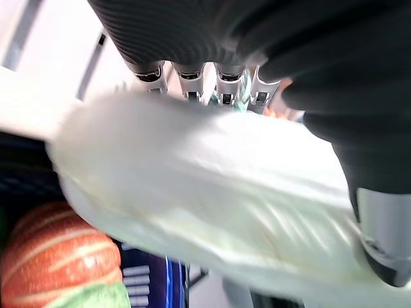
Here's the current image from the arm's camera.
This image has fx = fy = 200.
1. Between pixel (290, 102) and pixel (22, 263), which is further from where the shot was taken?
pixel (22, 263)
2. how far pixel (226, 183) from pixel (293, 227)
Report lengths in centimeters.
4.5 centimeters
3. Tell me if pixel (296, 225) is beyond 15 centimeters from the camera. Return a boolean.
false
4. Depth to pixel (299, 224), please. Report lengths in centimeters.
11.2 centimeters
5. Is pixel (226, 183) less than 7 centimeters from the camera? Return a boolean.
false
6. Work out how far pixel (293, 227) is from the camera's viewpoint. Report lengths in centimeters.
11.2 centimeters
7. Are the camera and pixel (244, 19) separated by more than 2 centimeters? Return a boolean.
true
